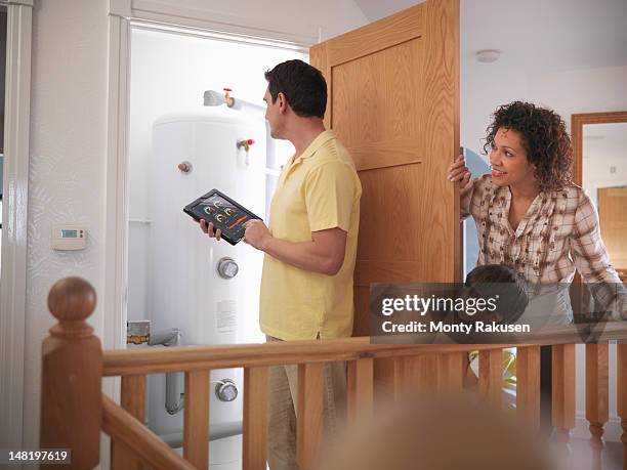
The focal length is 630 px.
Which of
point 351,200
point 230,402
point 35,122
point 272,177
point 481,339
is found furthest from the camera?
point 272,177

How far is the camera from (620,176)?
4.07m

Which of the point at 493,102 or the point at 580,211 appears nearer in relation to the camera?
the point at 580,211

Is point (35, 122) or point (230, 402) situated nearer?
point (35, 122)

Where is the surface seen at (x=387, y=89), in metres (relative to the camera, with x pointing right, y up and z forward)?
(0.26, 0.51, 2.21)

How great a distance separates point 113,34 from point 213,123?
0.78 m

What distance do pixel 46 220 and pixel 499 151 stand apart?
5.69 feet

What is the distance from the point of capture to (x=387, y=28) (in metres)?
2.22

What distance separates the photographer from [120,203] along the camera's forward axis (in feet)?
8.49

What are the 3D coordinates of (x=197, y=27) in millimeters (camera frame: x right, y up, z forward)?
(-500, 895, 2721)

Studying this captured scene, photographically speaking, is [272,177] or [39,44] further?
[272,177]

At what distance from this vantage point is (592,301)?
1.90 metres

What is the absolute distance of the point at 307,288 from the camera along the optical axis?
1.84 m

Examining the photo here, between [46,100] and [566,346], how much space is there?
2.10 meters

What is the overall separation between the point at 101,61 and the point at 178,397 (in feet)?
5.54

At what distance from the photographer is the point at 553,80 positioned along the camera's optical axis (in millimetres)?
4215

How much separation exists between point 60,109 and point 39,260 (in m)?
0.61

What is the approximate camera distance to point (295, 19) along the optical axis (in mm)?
2898

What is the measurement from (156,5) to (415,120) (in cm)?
129

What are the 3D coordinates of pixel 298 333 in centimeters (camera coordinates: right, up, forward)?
(-4, -29, 184)

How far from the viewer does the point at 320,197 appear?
1.76 metres

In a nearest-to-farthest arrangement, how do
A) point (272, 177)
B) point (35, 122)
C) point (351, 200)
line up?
point (351, 200) → point (35, 122) → point (272, 177)

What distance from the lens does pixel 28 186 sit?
2.47 metres
